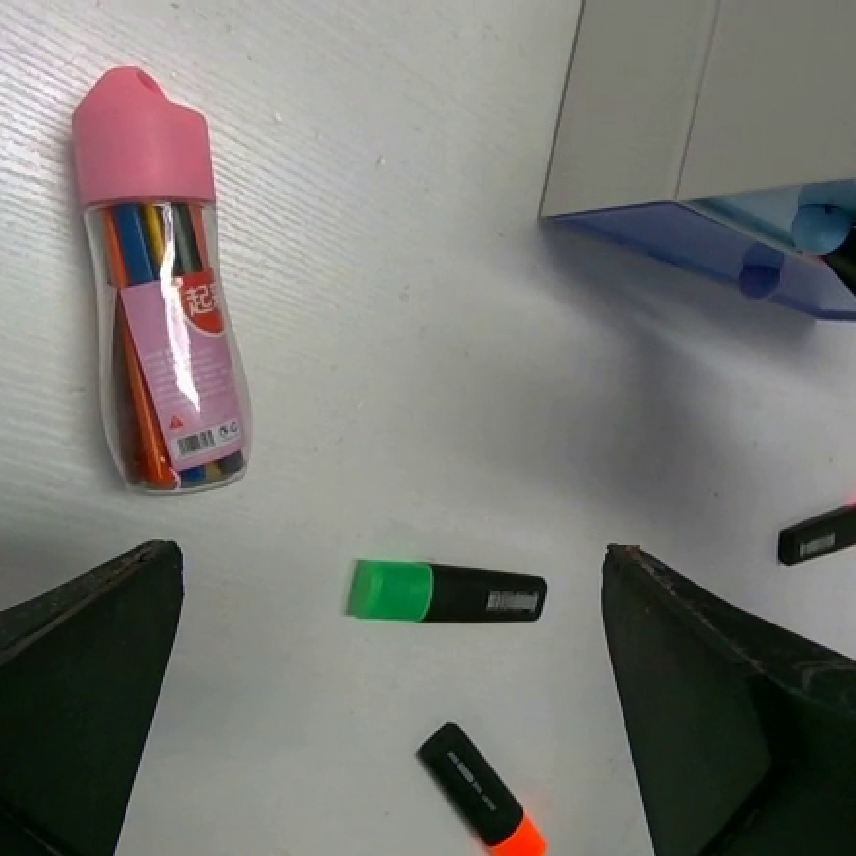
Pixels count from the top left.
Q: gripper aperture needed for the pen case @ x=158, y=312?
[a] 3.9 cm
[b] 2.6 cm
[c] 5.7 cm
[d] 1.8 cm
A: [a]
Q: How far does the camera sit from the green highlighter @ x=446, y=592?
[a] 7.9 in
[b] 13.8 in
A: [b]
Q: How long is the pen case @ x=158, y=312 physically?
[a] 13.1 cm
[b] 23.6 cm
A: [a]
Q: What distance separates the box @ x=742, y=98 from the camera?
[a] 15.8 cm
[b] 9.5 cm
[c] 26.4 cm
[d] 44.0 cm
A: [c]
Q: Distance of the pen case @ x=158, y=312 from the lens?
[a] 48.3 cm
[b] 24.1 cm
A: [b]
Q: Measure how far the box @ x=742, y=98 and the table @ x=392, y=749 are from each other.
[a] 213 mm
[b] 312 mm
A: [b]
